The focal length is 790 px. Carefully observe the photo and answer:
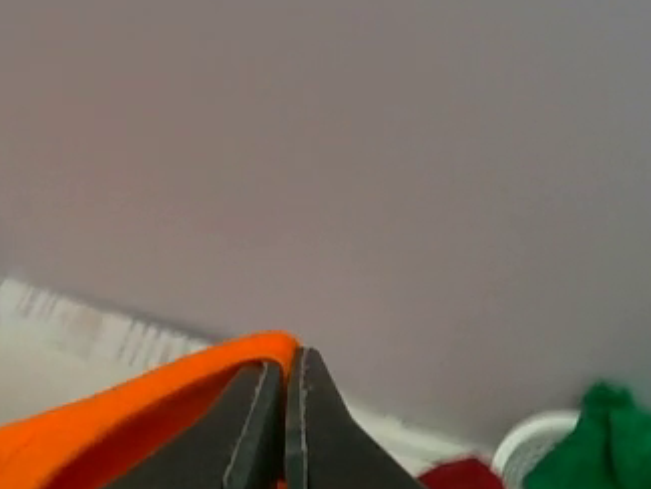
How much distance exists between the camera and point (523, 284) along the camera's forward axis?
0.560 metres

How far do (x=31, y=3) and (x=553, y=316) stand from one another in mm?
415

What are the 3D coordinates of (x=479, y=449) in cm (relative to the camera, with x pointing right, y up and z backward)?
(14.0, -18.7, -71.1)

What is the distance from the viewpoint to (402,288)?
0.600 meters

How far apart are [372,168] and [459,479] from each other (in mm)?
247

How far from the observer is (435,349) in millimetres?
643

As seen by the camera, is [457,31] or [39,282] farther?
[39,282]

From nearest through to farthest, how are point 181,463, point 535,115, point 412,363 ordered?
point 181,463 → point 535,115 → point 412,363

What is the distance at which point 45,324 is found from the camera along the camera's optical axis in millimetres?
724

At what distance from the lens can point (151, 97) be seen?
0.531 m

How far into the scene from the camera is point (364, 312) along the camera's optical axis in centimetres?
63.6

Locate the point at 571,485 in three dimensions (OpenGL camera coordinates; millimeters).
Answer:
(194, -191, -613)

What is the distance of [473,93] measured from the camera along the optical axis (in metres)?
0.461

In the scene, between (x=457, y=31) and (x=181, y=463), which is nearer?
(x=181, y=463)

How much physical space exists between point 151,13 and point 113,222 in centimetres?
21.3

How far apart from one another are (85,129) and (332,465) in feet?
1.720

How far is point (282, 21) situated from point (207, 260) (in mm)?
242

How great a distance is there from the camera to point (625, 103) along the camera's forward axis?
438 mm

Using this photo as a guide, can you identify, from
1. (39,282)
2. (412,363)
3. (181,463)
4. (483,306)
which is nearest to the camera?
(181,463)

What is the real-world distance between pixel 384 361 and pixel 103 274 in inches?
10.25

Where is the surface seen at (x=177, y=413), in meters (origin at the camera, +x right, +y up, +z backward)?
(-0.031, -0.035, -0.162)

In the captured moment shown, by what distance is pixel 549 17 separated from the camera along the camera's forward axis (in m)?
0.415

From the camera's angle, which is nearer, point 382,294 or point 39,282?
point 382,294
